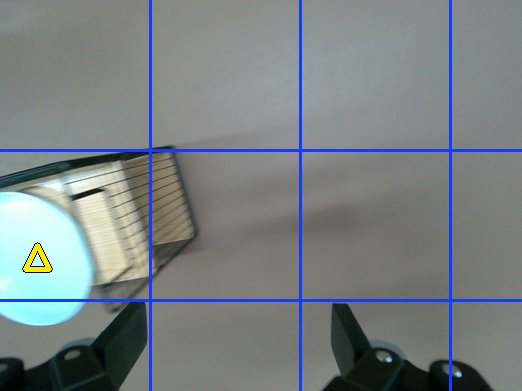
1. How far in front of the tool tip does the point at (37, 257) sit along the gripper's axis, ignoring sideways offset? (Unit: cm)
24.9cm.
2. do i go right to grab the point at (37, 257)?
No.
